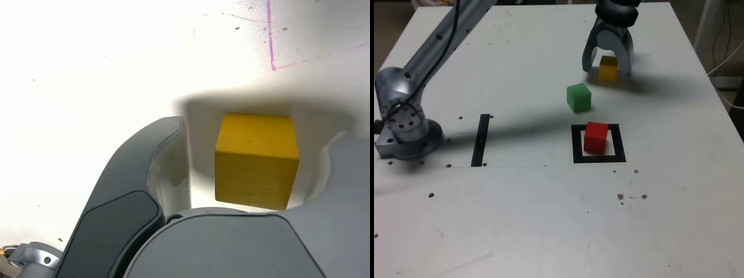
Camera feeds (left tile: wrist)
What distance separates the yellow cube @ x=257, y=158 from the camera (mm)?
112 millimetres.

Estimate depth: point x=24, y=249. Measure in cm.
40.3 centimetres.

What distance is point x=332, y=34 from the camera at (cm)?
10.6 centimetres.

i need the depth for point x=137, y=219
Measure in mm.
66 millimetres.

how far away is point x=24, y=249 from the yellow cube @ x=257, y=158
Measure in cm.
47.4 centimetres.

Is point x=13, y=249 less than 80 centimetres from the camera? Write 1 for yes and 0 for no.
1

